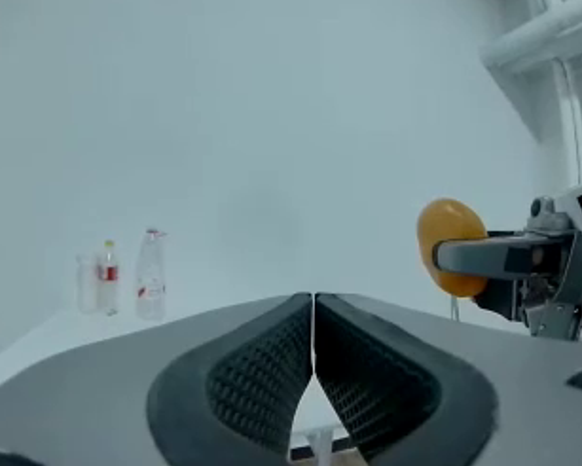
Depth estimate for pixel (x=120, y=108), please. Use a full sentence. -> Measured from the camera, pixel (x=120, y=108) is 0.887m away.
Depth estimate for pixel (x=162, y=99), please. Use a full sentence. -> Measured from the camera, pixel (x=162, y=99) is 0.920m away.
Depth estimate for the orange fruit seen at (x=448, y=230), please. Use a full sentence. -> Measured from the camera, the orange fruit seen at (x=448, y=230) is 0.228m away.
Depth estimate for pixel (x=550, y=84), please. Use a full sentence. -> Measured from the camera, pixel (x=550, y=84) is 1.304m away.
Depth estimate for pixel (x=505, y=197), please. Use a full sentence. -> Measured from the camera, pixel (x=505, y=197) is 1.402m away.
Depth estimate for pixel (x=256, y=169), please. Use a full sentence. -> Measured from the camera, pixel (x=256, y=169) is 1.038m away.
